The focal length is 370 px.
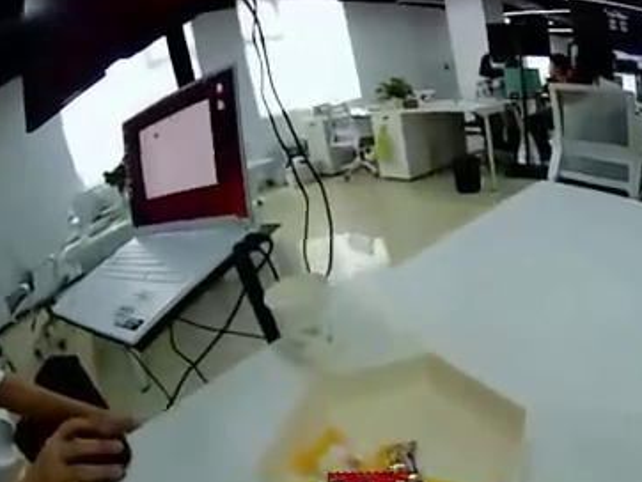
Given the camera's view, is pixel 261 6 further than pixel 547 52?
Yes

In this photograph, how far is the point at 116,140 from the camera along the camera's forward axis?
141.86 inches

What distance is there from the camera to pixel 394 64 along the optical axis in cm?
531.6

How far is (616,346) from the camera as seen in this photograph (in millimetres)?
300

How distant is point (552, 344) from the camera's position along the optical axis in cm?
33.6

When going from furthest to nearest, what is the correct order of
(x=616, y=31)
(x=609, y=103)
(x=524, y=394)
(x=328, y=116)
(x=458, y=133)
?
(x=328, y=116) → (x=458, y=133) → (x=616, y=31) → (x=609, y=103) → (x=524, y=394)

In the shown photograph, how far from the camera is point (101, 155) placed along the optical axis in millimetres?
3529

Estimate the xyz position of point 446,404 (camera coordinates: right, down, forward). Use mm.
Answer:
(111, 145, 297)

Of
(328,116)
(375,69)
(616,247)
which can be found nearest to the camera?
(616,247)

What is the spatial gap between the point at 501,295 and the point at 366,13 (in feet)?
18.83

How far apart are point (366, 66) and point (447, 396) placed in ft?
18.25

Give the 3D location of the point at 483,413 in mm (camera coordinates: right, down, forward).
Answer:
(136, 143, 269)

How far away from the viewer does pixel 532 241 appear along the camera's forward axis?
1.820 ft

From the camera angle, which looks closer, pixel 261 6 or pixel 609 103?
pixel 609 103

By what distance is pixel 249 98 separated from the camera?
448.1 cm

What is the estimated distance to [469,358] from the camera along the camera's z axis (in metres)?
0.35

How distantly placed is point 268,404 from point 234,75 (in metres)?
0.43

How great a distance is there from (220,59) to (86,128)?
1795 mm

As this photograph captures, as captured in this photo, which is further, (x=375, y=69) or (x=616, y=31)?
(x=375, y=69)

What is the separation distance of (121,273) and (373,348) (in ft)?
1.39

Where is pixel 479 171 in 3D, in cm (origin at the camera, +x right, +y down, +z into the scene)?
(143.9, -69.5, 322.7)

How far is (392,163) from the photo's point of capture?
3.88m

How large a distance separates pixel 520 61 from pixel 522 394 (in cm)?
375.3
